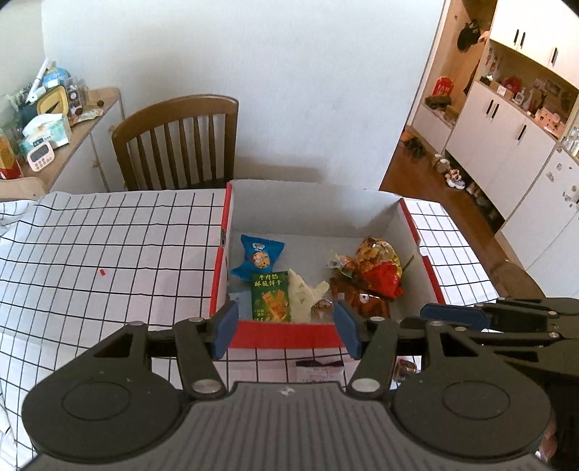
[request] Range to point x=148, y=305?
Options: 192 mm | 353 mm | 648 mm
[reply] 353 mm
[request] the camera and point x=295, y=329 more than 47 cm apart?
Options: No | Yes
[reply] No
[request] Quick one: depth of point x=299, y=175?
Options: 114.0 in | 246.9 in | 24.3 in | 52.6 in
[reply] 52.6 in
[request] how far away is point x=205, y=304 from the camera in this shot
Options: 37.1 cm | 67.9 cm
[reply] 37.1 cm
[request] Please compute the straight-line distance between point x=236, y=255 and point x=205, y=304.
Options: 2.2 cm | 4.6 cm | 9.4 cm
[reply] 9.4 cm
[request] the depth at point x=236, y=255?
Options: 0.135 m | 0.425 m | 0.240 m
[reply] 0.425 m
